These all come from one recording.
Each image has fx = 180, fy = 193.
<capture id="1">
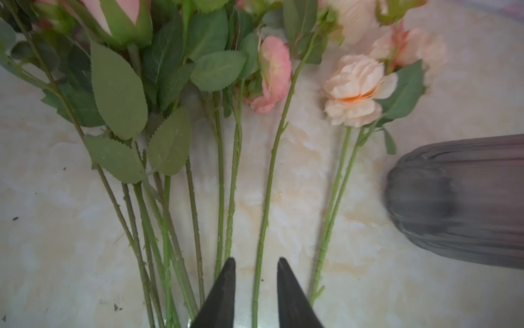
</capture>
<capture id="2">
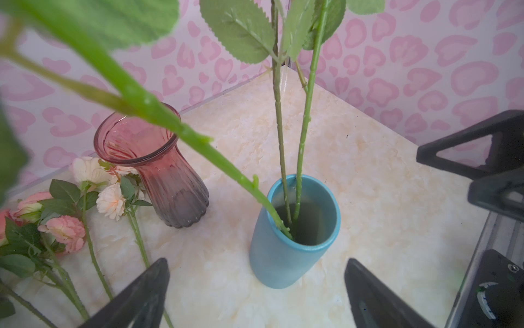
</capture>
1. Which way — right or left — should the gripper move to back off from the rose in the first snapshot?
left
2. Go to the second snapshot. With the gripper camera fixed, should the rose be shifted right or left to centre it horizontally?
right
